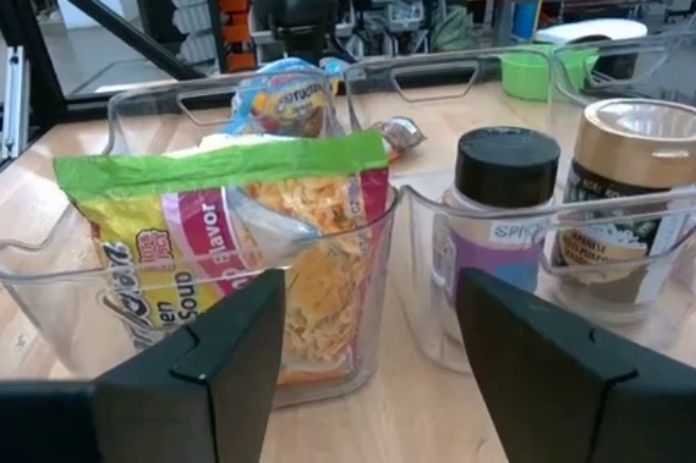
Say how far the tool tip is from the packet located at x=208, y=217. In mm, please. Return JSON. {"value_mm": 74}
